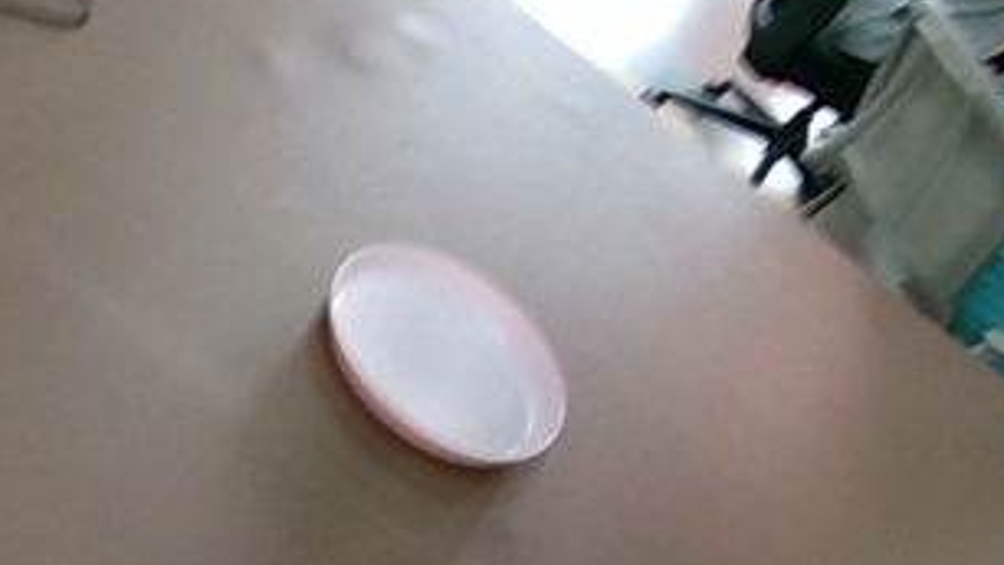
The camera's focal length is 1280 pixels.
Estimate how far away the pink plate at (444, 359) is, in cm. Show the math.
Actual span ≈ 18.6 cm
Edges: (346, 261), (541, 456)
Apparent span = √((541 − 346)² + (456 − 261)²) = 276 px
Depth = focal length × actual span / apparent span = 1280 × 18.6 / 276 = 86.3 cm
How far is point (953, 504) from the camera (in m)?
1.120
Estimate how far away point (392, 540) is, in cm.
74.7
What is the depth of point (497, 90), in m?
1.188
